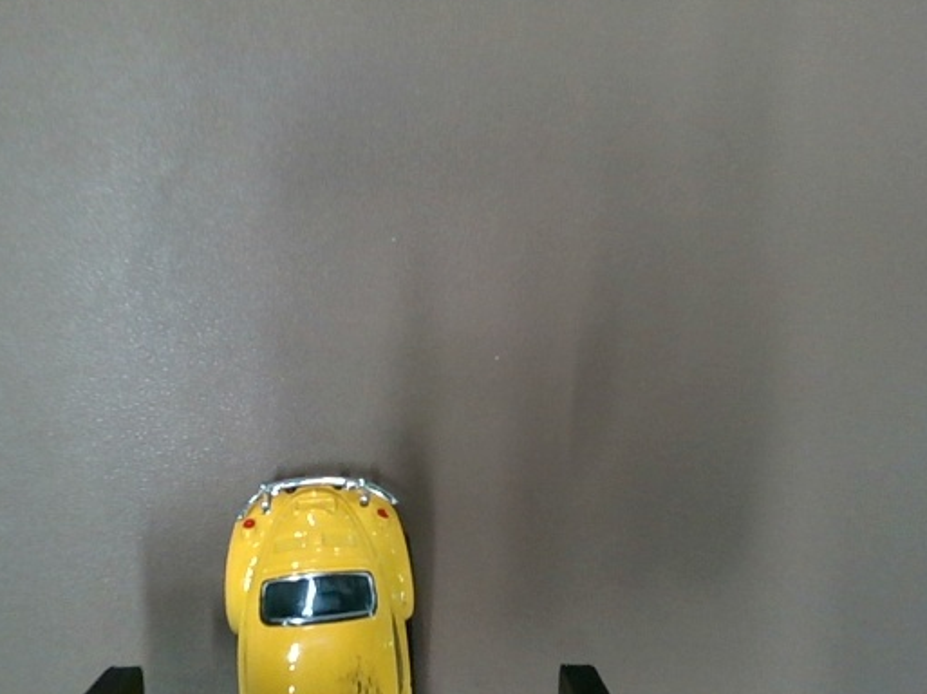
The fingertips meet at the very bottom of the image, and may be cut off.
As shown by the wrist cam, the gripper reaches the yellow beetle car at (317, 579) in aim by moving up.
